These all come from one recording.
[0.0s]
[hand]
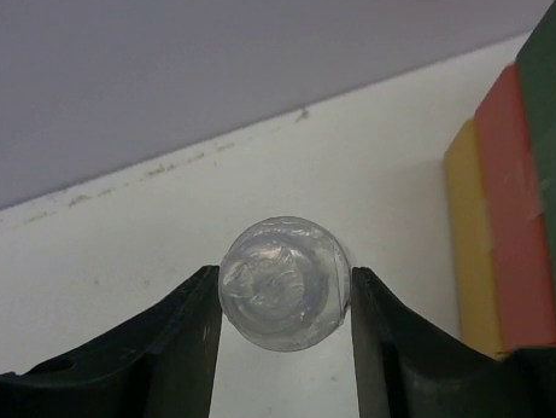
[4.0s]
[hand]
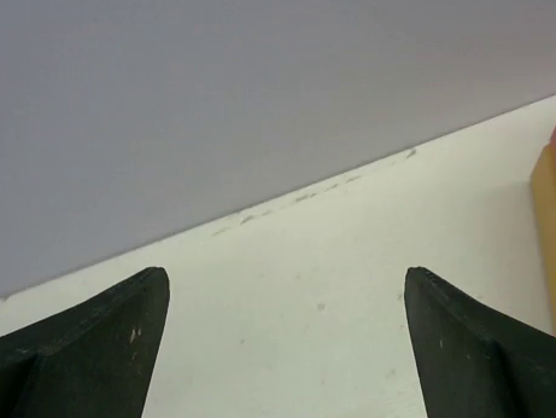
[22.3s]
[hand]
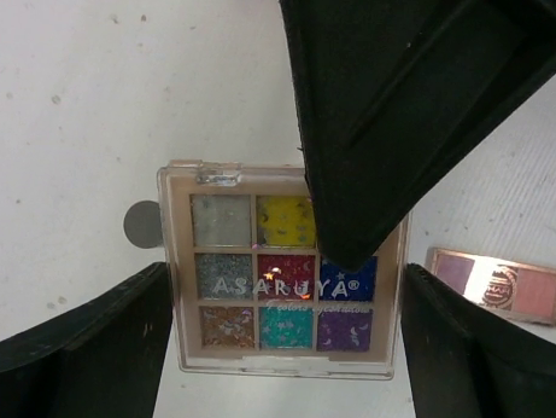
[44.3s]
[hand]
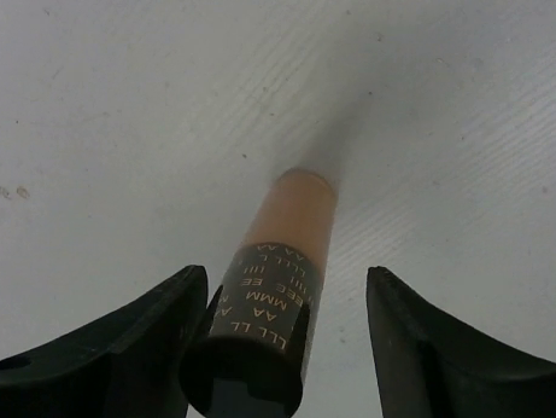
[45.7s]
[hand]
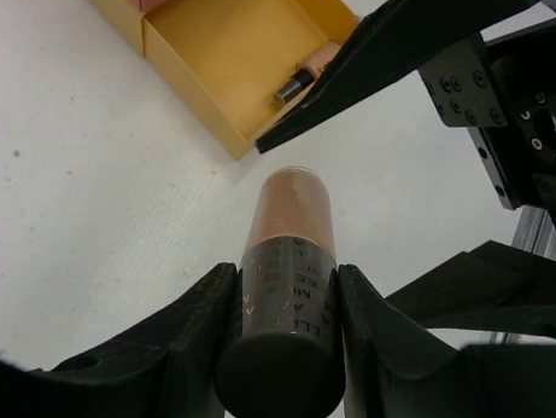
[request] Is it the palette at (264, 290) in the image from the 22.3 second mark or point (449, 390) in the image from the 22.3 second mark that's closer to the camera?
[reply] point (449, 390) in the image from the 22.3 second mark
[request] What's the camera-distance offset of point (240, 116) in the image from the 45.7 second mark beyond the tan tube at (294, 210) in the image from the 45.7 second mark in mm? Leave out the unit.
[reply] 322
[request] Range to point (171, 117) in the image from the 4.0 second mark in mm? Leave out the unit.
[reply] 462
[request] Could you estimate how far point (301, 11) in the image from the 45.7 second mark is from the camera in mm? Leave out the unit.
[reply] 537
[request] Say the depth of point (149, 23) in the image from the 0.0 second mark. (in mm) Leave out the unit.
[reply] 321
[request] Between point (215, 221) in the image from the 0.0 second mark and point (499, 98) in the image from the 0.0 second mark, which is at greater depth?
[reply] point (215, 221) in the image from the 0.0 second mark
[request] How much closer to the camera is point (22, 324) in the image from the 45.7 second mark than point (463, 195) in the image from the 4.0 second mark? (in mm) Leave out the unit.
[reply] 181
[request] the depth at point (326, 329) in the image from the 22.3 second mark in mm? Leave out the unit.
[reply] 152
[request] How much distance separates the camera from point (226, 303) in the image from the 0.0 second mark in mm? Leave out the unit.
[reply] 127
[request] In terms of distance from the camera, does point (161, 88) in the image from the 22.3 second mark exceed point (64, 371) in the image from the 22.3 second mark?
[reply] yes
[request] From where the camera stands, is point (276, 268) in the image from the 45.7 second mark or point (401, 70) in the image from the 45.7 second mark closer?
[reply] point (276, 268) in the image from the 45.7 second mark
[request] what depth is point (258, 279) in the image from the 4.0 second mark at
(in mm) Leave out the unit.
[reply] 566
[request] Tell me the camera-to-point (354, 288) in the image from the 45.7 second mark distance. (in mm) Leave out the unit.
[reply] 119
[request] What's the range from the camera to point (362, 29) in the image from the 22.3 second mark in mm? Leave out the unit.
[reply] 107
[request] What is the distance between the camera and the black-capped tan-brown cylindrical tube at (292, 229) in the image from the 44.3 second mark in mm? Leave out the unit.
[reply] 155
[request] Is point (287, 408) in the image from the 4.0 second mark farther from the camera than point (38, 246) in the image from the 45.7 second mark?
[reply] yes
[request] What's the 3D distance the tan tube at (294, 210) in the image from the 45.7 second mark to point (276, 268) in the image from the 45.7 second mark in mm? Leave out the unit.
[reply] 40
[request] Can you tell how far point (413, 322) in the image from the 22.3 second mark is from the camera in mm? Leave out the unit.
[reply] 125
